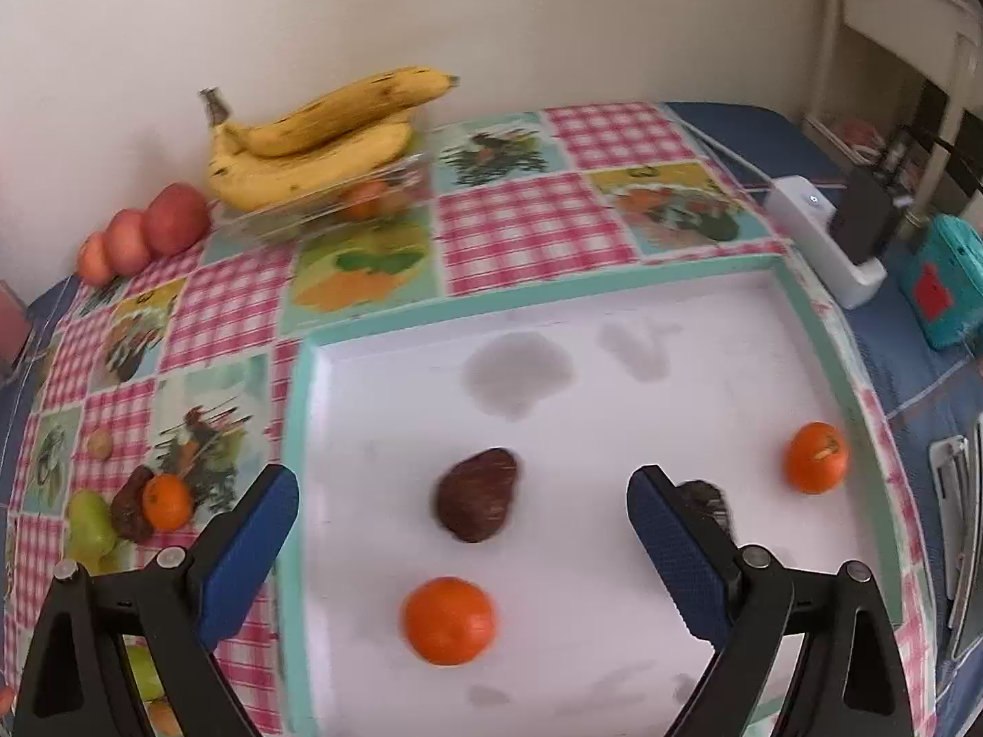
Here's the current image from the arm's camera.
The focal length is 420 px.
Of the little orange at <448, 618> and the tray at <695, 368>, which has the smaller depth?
The little orange.
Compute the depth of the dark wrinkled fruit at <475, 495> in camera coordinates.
16.6cm.
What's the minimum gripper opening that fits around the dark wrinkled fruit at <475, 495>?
3.2cm.
